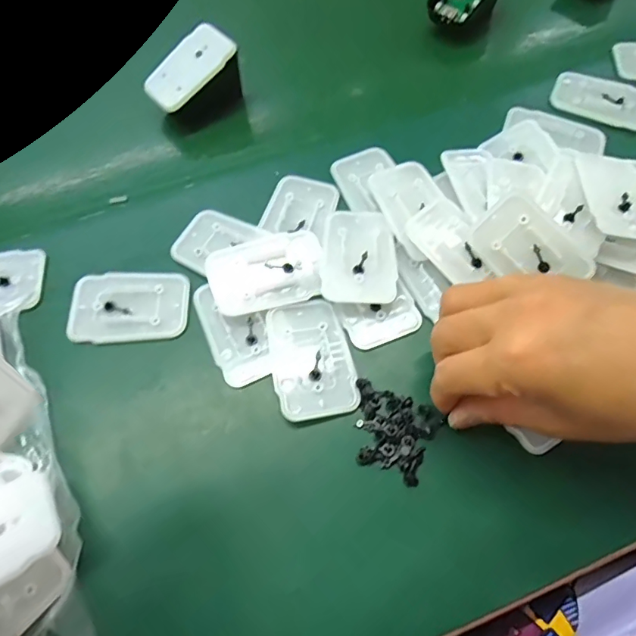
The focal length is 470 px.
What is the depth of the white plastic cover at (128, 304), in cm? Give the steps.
Opposite edges: (69, 308), (188, 308)
Actual size ≈ 7.1 cm
Apparent size = 188 − 69 = 119 px
Distance from the camera = focal length × actual size / apparent size = 470 × 7.1 / 119 = 28.0 cm
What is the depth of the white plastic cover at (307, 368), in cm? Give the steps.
Opposite edges: (298, 303), (321, 419)
Actual size ≈ 6.6 cm
Apparent size = √((321 − 298)² + (419 − 303)²) = 118 px
Distance from the camera = focal length × actual size / apparent size = 470 × 6.6 / 118 = 26.3 cm
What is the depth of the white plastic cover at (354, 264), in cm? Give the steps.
Opposite edges: (358, 212), (358, 304)
Actual size ≈ 5.6 cm
Apparent size = 304 − 212 = 92 px
Distance from the camera = focal length × actual size / apparent size = 470 × 5.6 / 92 = 28.6 cm
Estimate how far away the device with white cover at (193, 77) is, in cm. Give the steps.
Opposite edges: (237, 47), (166, 118)
Actual size ≈ 7.5 cm
Apparent size = √((237 − 166)² + (118 − 47)²) = 100 px
Distance from the camera = focal length × actual size / apparent size = 470 × 7.5 / 100 = 35.2 cm
